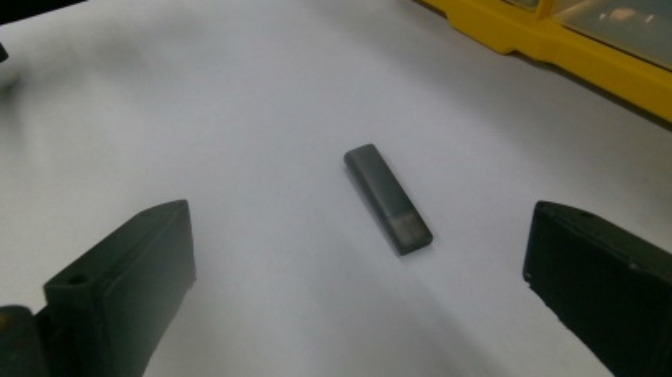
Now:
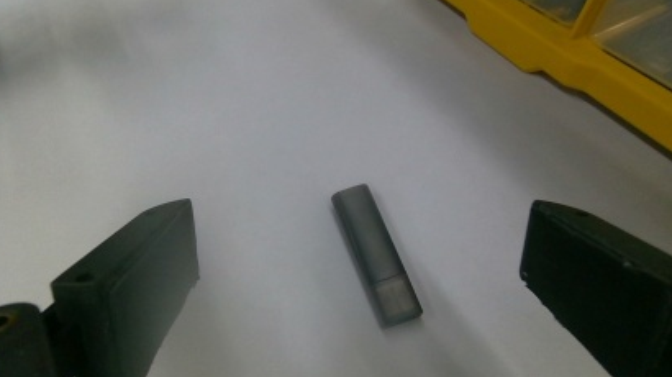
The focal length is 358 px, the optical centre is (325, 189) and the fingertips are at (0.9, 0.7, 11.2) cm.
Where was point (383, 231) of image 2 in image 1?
[391, 179]
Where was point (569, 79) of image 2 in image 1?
[538, 53]
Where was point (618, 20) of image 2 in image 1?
[573, 3]
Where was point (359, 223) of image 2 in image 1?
[369, 174]
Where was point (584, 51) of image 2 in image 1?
[548, 29]
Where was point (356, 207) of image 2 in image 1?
[365, 162]
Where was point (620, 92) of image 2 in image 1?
[582, 58]
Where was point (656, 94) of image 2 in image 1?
[611, 55]
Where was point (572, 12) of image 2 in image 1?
out of view
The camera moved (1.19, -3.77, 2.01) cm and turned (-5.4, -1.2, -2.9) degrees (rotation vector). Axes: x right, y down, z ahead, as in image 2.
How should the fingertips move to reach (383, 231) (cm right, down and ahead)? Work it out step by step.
Same point in image 1: (391, 179)
Lens distortion: small
Corrected for the turn = (391, 179) rotated by (5.4, 1.2, 2.9) degrees = (401, 149)
Disparity in y = 149 - 231 = -82 px
Pixels from centre = 149 - 189 = -40 px
Depth = (focal length * move down - pixels from centre * move ahead) / disparity = (358 * (-3.77) - (-40) * 2.01) / (-82) = (-1349.66 - (-80.4)) / (-82) = -1269.26 / (-82) = 15.5 cm
Right of the camera = (x - centre x) * depth / focal length = (383 - 325) * 15.5 / 358 = 2.5 cm
Down from the camera = (y - centre y) * depth / focal length = (231 - 189) * 15.5 / 358 = 1.8 cm
Offset = (right, down, depth) - fingertips = (2.5, 1.8, 15.5) - (0.9, 0.7, 11.2) = (1.6, 1.1, 4.3) cm
Between the fingers? no
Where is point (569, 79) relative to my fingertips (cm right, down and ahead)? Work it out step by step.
Same point in image 1: (538, 53)
Lens distortion: small
Corrected for the turn = (538, 53) rotated by (5.4, 1.2, 2.9) degrees = (565, 23)
Disparity in y = 23 - 79 = -56 px
Pixels from centre = 23 - 189 = -166 px
Depth = (focal length * move down - pixels from centre * move ahead) / disparity = (358 * (-3.77) - (-166) * 2.01) / (-56) = (-1349.66 - (-333.66)) / (-56) = -1016 / (-56) = 18.1 cm
Right of the camera ~ 12.5 cm
Down from the camera ~ -5.7 cm
Offset = (right, down, depth) - fingertips = (12.5, -5.7, 18.1) - (0.9, 0.7, 11.2) = (11.6, -6.4, 6.9) cm
Between the fingers? no
